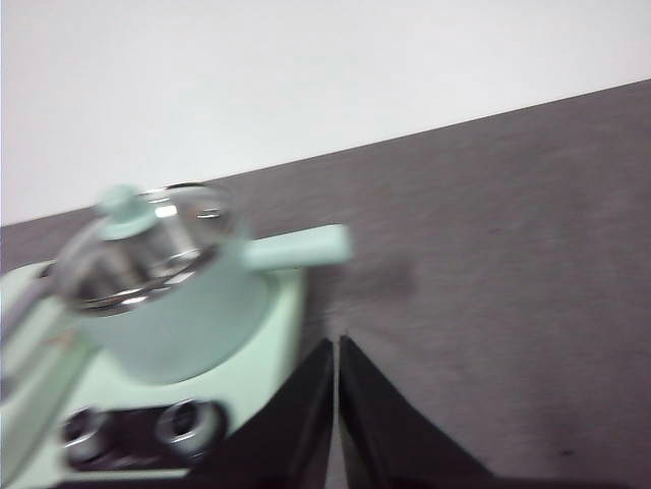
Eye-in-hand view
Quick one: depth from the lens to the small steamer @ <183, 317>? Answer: roughly 33.0 cm
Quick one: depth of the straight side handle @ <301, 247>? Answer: roughly 35.1 cm
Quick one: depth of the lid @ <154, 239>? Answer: roughly 36.1 cm
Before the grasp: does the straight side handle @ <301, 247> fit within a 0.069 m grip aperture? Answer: yes
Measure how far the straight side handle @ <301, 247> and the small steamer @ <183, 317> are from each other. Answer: roughly 9.9 cm
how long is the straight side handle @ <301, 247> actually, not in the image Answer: roughly 8.5 cm
